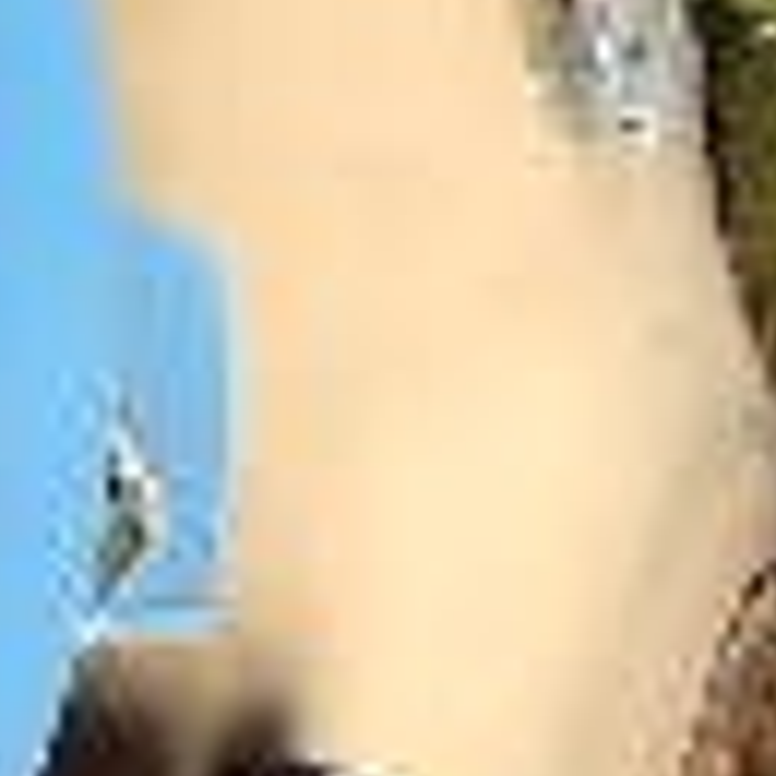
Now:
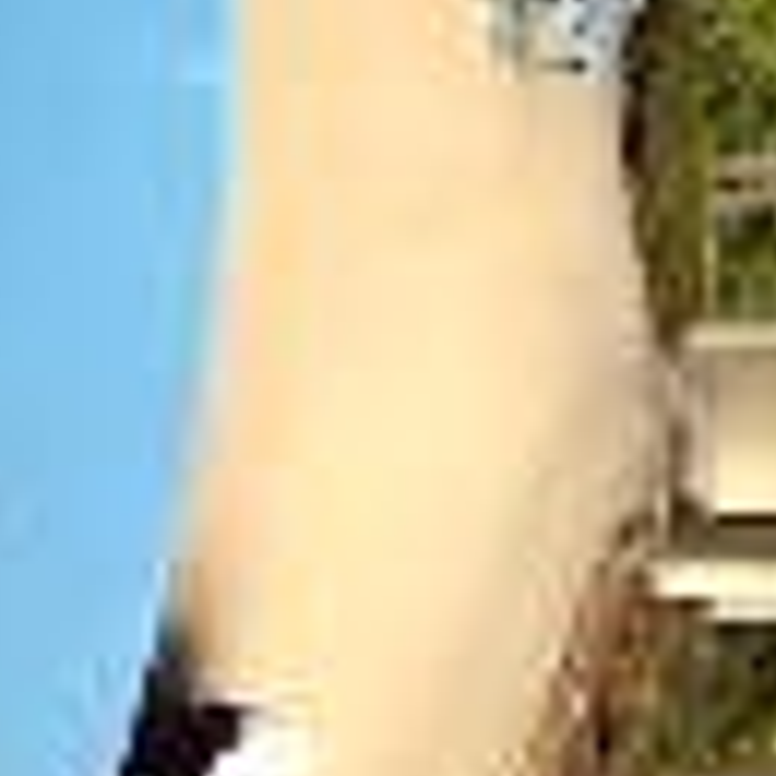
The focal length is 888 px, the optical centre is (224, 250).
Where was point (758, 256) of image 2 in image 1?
out of view
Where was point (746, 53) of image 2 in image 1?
out of view
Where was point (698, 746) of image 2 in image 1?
out of view
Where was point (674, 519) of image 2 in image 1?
out of view
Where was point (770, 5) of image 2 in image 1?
out of view
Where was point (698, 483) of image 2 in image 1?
out of view
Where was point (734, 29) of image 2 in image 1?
out of view
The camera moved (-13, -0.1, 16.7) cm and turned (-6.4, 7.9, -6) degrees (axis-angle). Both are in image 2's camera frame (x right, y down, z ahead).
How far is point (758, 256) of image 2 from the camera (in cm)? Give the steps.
Same point in image 1: out of view, so can't triangulate
Depth by eye ≈ 581.5 cm
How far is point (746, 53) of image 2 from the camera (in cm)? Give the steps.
Same point in image 1: out of view, so can't triangulate
Depth by eye ≈ 565.5 cm
